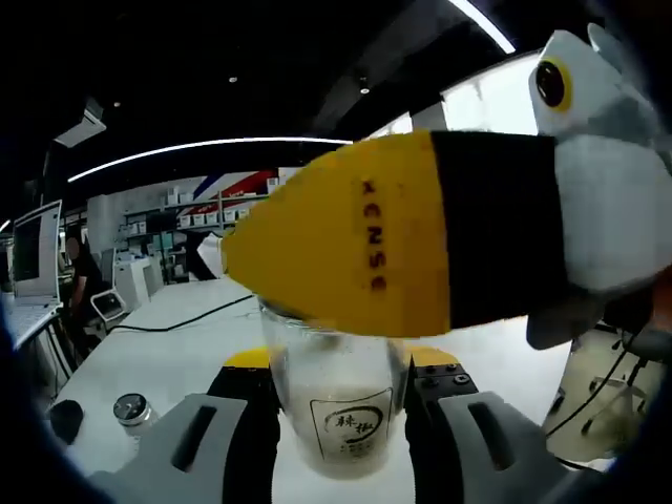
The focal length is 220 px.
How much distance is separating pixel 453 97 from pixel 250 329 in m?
3.113

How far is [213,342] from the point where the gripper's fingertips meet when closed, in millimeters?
392

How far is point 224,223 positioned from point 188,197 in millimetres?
1175

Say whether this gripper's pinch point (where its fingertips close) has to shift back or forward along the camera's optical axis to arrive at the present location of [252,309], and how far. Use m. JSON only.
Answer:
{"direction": "forward", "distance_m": 0.448}

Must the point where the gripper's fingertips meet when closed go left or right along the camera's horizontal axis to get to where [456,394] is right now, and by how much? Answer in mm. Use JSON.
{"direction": "right", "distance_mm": 43}

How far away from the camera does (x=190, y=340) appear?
36.7cm

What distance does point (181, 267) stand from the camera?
3921 mm

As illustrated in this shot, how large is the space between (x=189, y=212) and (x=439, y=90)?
17.402 ft

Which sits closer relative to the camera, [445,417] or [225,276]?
[445,417]

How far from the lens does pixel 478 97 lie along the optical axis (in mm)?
1741

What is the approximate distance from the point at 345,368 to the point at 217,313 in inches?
23.85

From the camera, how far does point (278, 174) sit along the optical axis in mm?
4996

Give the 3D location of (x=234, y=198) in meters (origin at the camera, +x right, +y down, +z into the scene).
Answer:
(-2.460, -1.149, 4.489)

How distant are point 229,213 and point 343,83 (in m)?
3.607

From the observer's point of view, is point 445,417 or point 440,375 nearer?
point 445,417

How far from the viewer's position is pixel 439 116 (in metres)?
2.261

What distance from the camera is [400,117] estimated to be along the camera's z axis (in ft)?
9.414

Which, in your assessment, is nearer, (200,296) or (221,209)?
(200,296)

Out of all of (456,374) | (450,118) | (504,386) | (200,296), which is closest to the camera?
(456,374)

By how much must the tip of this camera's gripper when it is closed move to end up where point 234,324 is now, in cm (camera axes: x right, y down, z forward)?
(-26.1, 13.2, 34.4)

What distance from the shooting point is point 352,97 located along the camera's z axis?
260.8 cm

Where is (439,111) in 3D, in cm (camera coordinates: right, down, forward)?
(124.0, -177.6, 224.4)

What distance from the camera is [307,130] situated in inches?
145.86

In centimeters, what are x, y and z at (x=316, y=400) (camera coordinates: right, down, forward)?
(-1.0, 5.6, 6.7)

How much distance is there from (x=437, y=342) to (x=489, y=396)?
332 millimetres

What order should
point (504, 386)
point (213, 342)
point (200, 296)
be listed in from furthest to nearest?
point (200, 296)
point (213, 342)
point (504, 386)

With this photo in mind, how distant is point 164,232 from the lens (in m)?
2.790
